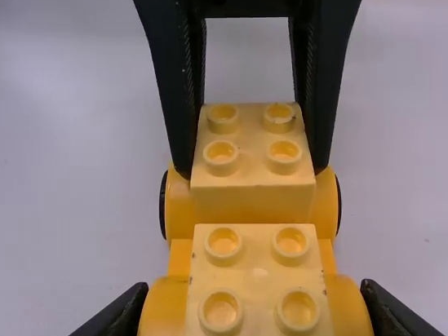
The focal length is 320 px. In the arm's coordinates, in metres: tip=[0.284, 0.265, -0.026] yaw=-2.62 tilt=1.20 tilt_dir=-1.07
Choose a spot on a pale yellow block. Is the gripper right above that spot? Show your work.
Pale yellow block: pixel (235, 333)
Where the gripper would land: (256, 299)
Offset right in the picture ≈ -0.006 m
Offset up in the picture ≈ -0.016 m
Picture right, in the arm's axes = (cos(yaw), sin(yaw)) = (cos(-2.62), sin(-2.62)) = (-0.867, -0.498)
Picture up, in the arm's axes = (-sin(yaw), cos(yaw)) = (0.498, -0.867)
Move = offset right * picture right + offset up * picture up = -0.006 * (-0.867, -0.498) + (-0.016) * (0.498, -0.867) = (-0.003, 0.017) m
Target = tip + move = (0.284, 0.265) + (-0.003, 0.017) = (0.281, 0.282) m
Distance to move = sqrt((-0.003)^2 + 0.017^2) = 0.017 m
Lined up (within 0.02 m)? 0.017 < 0.02, so yes
